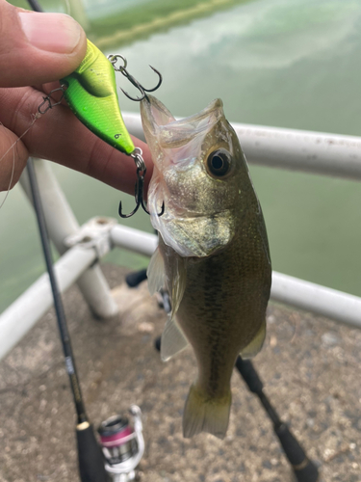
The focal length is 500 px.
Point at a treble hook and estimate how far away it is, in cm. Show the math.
Pixel: (140, 186)
Edges: (135, 213), (139, 147)
Size in pixels = √((139 - 135)² + (213 - 147)²) = 66 px
Physical size ≈ 2.4 cm
Distance = focal length × physical size / size in pixels = 500 × 2.4 / 66 = 18.2 cm
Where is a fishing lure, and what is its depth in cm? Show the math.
Pixel: (105, 107)
Edges: (88, 40), (147, 211)
Size in pixels = √((147 - 88)² + (211 - 40)²) = 181 px
Physical size ≈ 6.4 cm
Distance = focal length × physical size / size in pixels = 500 × 6.4 / 181 = 17.7 cm
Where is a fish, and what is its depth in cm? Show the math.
Pixel: (207, 254)
Edges: (193, 116), (221, 437)
Size in pixels = √((221 - 193)² + (437 - 116)²) = 322 px
Physical size ≈ 12.8 cm
Distance = focal length × physical size / size in pixels = 500 × 12.8 / 322 = 19.9 cm
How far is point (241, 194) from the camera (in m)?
0.197
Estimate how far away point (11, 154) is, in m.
0.218
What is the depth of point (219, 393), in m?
0.234
